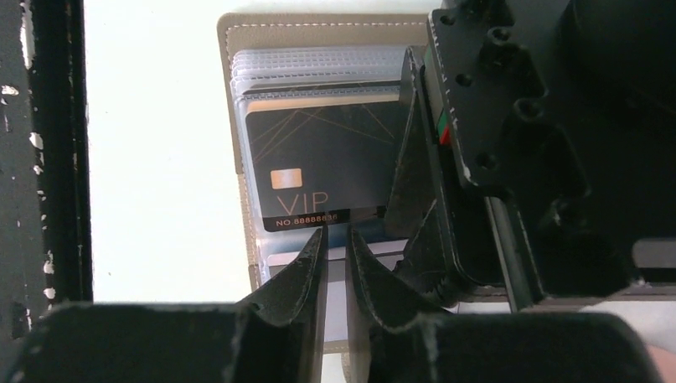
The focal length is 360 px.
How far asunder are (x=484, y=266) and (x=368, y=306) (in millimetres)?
24

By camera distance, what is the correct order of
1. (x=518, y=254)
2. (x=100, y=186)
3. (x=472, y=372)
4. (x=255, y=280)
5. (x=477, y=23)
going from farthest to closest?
(x=255, y=280)
(x=100, y=186)
(x=477, y=23)
(x=518, y=254)
(x=472, y=372)

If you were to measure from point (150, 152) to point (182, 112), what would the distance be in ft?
0.067

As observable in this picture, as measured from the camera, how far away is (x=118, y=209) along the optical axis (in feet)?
0.477

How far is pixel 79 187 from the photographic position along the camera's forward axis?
140mm

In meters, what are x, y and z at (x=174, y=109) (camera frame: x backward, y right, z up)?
(-0.134, -0.061, 0.031)

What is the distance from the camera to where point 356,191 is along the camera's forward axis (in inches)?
5.47

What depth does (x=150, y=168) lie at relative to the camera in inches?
5.57

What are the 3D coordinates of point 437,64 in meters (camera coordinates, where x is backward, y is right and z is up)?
(-0.076, 0.021, 0.027)

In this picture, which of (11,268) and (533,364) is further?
(11,268)

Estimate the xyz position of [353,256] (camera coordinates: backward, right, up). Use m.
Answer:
(-0.110, 0.005, -0.020)

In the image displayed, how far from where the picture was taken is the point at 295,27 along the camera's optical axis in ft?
0.428

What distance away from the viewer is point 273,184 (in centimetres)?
13.4

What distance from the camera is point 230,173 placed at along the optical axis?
14.7 centimetres

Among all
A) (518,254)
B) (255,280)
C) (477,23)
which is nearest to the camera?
(518,254)

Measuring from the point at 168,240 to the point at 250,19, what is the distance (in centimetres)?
9.5

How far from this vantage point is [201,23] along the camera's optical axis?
126mm

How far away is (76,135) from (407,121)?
4.72 inches

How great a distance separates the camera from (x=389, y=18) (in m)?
0.135

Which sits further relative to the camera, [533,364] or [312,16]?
[312,16]

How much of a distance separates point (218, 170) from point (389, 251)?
0.254 ft

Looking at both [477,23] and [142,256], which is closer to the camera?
[477,23]

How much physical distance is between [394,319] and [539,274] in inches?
0.99
